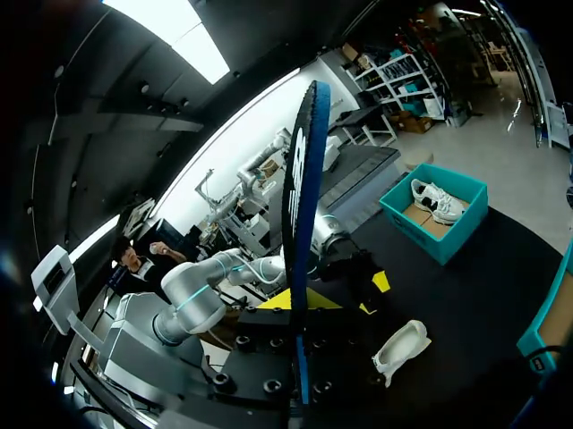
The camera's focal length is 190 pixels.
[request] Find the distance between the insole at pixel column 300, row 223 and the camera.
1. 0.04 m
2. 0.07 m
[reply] 2.
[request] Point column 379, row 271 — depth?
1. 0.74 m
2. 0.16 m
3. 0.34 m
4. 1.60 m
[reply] 3.
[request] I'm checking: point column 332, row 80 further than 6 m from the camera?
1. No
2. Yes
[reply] 1.
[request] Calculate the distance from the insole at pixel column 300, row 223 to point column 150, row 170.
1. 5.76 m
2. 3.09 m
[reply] 1.
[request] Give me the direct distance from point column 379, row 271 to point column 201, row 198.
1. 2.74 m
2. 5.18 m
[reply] 2.
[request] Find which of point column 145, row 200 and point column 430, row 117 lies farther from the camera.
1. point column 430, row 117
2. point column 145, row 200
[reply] 2.
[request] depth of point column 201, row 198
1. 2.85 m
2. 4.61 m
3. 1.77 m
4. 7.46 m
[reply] 2.
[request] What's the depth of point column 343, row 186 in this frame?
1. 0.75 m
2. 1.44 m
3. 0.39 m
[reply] 2.
